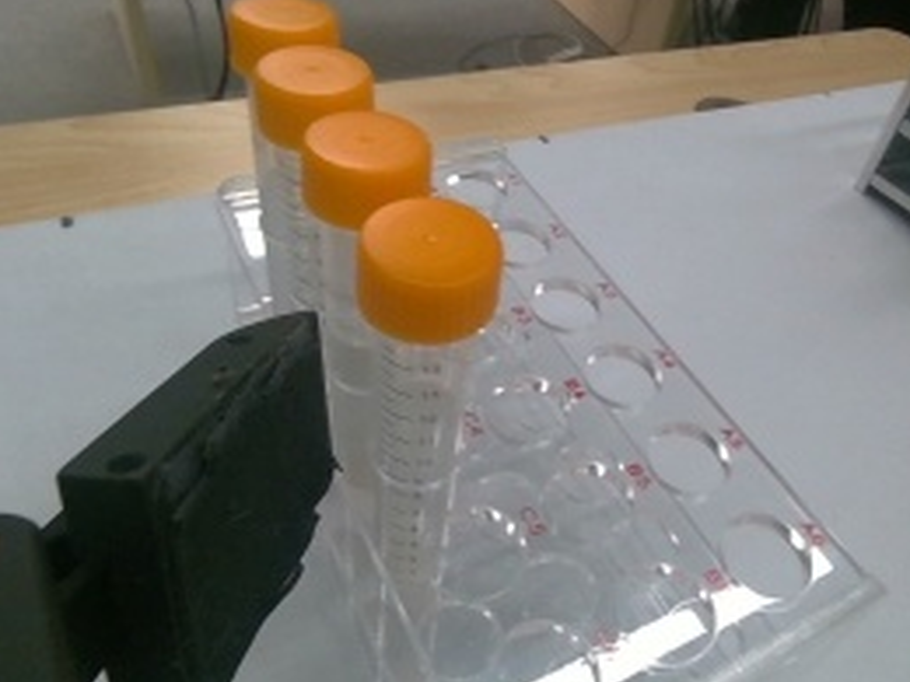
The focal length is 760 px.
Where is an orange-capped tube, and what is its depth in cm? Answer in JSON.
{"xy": [278, 19], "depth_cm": 14.5}
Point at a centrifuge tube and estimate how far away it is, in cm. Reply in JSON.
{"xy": [425, 243], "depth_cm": 10.6}
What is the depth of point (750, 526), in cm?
14.6
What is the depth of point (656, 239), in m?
0.32
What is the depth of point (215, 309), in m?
0.25
